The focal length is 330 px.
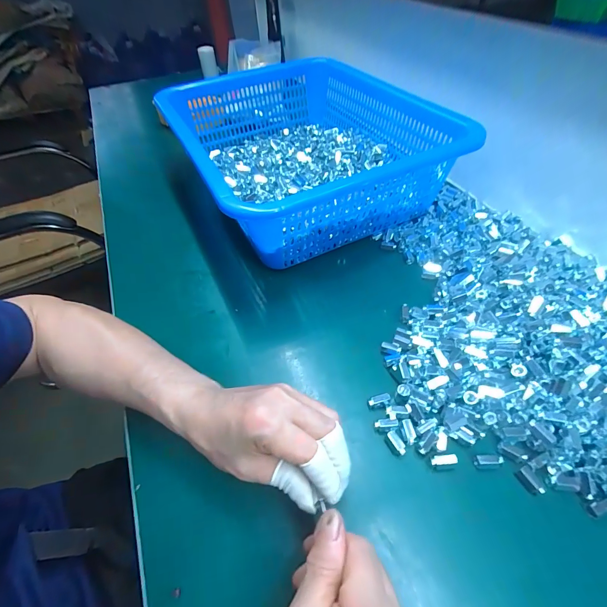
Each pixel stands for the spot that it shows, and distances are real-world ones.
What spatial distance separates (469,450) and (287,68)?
71.2 centimetres

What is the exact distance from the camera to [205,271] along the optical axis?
0.469 m

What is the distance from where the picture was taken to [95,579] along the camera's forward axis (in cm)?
31.7

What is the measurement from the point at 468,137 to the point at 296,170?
247 mm

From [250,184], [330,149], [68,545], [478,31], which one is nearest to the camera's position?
[68,545]

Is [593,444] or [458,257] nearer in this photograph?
[593,444]

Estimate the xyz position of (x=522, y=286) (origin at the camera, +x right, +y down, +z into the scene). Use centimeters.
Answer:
(24.0, -1.9, 36.1)

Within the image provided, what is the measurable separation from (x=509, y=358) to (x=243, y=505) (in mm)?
282

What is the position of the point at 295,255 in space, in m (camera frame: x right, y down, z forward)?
(-0.011, -0.064, 0.439)

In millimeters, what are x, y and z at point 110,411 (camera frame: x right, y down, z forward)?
(-367, 206, 626)

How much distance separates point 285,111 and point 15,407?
2.533ft

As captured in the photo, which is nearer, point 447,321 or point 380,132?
point 447,321

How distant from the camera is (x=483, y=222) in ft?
1.573

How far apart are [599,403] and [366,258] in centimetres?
29.5

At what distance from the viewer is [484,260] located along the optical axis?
0.417 m

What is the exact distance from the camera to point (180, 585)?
0.249 m

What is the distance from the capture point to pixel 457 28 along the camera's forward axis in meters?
1.101

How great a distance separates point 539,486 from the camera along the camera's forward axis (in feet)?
0.891

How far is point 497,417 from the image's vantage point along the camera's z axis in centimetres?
29.6

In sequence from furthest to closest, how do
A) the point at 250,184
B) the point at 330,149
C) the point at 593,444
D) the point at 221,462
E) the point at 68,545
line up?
the point at 330,149, the point at 250,184, the point at 68,545, the point at 593,444, the point at 221,462

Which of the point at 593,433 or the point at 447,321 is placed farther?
the point at 447,321

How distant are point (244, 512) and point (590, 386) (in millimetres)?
327

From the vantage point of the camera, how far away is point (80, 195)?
1106mm
